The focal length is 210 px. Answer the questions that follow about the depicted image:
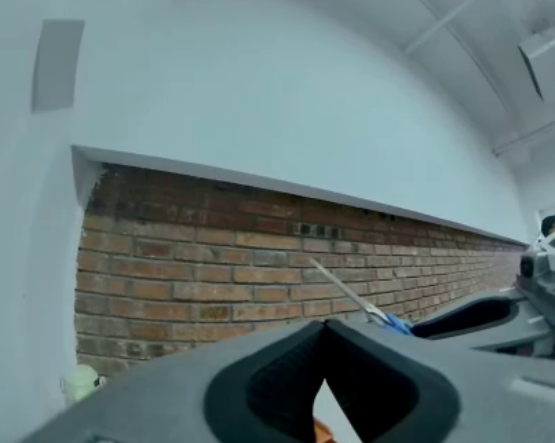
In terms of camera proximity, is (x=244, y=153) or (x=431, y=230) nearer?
(x=244, y=153)

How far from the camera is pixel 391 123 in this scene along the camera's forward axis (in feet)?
3.106

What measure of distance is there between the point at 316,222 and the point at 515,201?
414.2 cm

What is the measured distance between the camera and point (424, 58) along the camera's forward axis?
1478mm

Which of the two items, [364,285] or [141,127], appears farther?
[364,285]

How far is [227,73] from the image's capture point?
648 mm

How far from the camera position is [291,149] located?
2.188 ft

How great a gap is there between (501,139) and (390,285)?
12.433ft

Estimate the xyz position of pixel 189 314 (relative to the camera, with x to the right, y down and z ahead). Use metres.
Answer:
(-0.269, 0.271, 0.590)

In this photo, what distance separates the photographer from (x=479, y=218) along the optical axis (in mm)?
1196

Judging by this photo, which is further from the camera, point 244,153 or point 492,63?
point 492,63

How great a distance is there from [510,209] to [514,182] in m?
1.812

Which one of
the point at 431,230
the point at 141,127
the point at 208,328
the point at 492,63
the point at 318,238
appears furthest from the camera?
the point at 492,63

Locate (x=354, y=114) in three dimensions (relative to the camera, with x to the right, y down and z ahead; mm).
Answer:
(332, -492, 837)

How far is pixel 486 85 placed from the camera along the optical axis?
1447 millimetres

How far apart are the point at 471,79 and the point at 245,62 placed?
267.3 centimetres

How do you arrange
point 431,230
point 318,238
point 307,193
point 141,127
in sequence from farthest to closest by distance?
point 431,230 > point 318,238 > point 307,193 > point 141,127

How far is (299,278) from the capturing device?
731 millimetres

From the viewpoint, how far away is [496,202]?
4.978 feet

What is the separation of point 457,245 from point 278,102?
1568 millimetres

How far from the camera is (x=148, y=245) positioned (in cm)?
60.0

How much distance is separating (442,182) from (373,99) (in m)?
0.679

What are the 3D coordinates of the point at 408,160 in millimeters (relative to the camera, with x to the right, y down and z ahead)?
(670, -330, 920)
